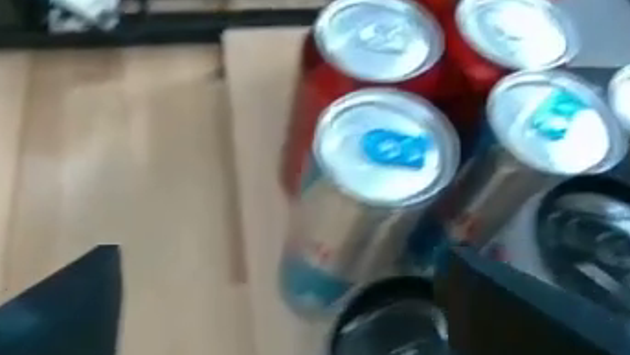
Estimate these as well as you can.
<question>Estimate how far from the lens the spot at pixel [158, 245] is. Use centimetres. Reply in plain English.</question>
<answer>The z-distance from the camera to the spot at pixel [158, 245] is 38.3 cm.</answer>
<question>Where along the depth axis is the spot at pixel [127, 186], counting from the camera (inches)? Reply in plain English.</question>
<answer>In this image, the depth of the spot at pixel [127, 186] is roughly 15.7 in.</answer>
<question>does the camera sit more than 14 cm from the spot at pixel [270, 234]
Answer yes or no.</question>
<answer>yes</answer>
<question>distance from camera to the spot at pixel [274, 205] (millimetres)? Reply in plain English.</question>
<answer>The camera sees the spot at pixel [274, 205] at a depth of 361 mm.</answer>
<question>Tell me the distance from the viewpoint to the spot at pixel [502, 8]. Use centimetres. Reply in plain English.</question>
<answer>The camera is separated from the spot at pixel [502, 8] by 29.3 cm.</answer>
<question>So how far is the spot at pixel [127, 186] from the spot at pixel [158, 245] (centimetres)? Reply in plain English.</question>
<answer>The straight-line distance between the spot at pixel [127, 186] and the spot at pixel [158, 245] is 5.0 cm.</answer>
